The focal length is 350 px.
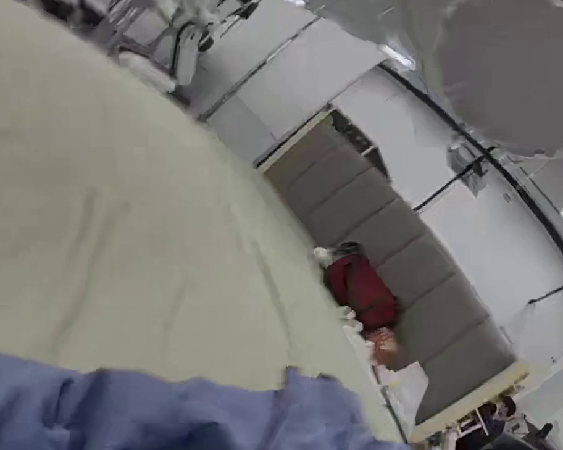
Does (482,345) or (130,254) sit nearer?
(130,254)

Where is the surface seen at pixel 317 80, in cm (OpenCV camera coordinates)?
(36.4, -127.2, 300.0)

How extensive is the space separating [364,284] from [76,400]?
954mm

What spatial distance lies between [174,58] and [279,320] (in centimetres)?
257.4

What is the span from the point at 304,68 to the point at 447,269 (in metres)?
2.647

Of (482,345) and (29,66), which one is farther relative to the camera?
(482,345)

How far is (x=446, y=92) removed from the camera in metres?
1.508

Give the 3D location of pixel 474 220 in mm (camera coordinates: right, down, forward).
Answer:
(3701, -268, 6254)

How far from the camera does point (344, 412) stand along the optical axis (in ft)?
0.873

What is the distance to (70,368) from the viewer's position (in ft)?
0.481

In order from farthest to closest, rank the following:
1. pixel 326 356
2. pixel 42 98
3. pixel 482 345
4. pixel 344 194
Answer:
pixel 344 194
pixel 482 345
pixel 326 356
pixel 42 98

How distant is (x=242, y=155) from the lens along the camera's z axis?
3123mm

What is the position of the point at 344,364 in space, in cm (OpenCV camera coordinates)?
(12.6, 24.9, 61.3)

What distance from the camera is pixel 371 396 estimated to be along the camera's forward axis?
646mm

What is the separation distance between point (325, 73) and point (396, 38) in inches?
279.85

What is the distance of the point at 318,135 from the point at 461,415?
111.5 centimetres

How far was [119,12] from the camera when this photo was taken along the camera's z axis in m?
3.624

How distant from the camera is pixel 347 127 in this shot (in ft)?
15.236

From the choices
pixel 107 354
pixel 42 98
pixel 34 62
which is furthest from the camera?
pixel 34 62

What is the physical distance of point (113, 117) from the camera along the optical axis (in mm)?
493

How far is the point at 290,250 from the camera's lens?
0.843 metres

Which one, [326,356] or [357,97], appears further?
[357,97]

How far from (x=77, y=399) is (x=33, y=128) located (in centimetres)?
28.7
